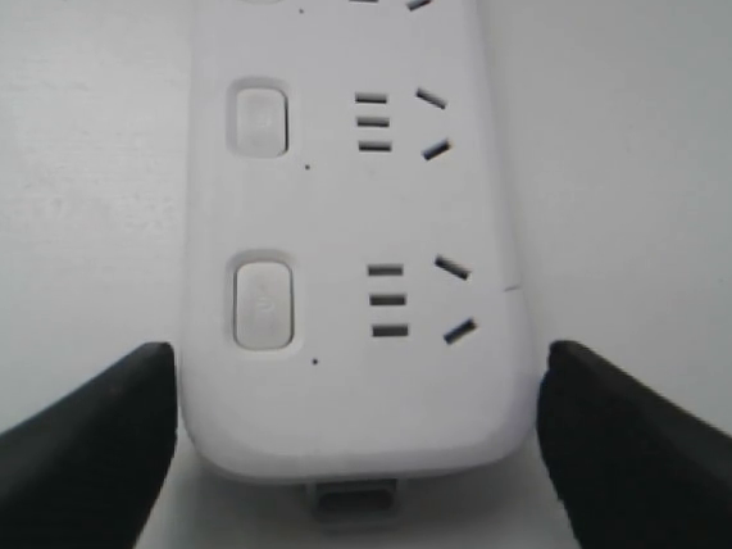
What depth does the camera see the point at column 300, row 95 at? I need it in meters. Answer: Around 0.138 m.
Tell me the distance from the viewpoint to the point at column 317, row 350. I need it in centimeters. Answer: Around 12.0 cm.
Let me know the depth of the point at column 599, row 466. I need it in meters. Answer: Around 0.099 m.
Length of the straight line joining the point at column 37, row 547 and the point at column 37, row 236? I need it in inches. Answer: Around 3.9 in.
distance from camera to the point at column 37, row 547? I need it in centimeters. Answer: Around 7.1 cm.
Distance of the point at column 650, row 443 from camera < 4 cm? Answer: No.
